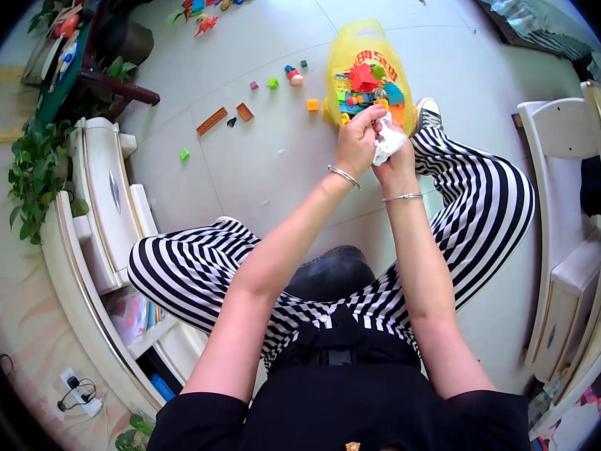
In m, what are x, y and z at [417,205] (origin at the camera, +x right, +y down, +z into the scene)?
(0.174, -0.030, 0.310)

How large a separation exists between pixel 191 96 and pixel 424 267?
0.88m

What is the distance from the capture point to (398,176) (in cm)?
31.2

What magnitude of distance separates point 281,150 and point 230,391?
648 millimetres

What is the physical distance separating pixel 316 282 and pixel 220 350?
1.114 ft

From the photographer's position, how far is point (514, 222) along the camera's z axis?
0.21 m

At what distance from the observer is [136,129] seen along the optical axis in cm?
74.4

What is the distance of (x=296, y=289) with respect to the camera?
21.16 inches

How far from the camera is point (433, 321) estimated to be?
270mm

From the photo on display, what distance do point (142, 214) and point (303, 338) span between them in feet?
2.30

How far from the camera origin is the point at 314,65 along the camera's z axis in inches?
24.77

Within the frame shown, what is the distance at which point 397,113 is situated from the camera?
1.670 ft

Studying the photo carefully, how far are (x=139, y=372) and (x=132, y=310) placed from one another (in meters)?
0.21

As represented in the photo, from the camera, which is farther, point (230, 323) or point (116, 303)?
point (116, 303)

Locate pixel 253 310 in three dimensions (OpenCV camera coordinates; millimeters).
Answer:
(-59, 106, 271)

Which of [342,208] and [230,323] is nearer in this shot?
[230,323]

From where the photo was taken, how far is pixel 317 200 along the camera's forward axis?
0.31 metres

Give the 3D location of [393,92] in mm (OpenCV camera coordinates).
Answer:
(245, -356, 504)

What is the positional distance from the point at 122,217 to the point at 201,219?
293 mm

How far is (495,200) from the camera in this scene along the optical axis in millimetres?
232
